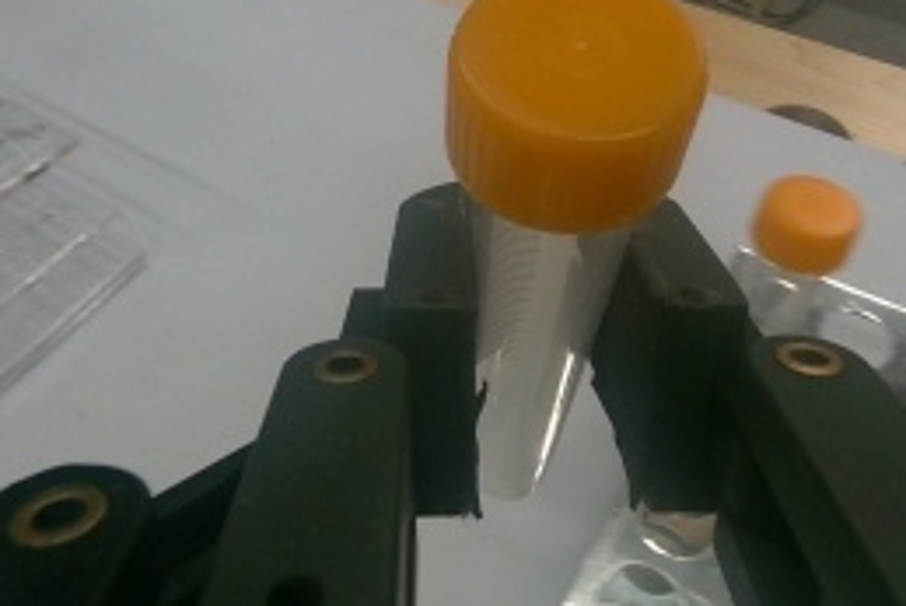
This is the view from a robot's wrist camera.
Which direction would be a mistaken instruction for sliding from the cap at [806, 225] over to the centrifuge tube at [575, 54] in this image, left or right? Answer in JSON. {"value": "right"}
To help someone find the centrifuge tube at [575, 54], should I tell them to look right of the cap at [806, 225] in the image? Answer in JSON. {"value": "no"}
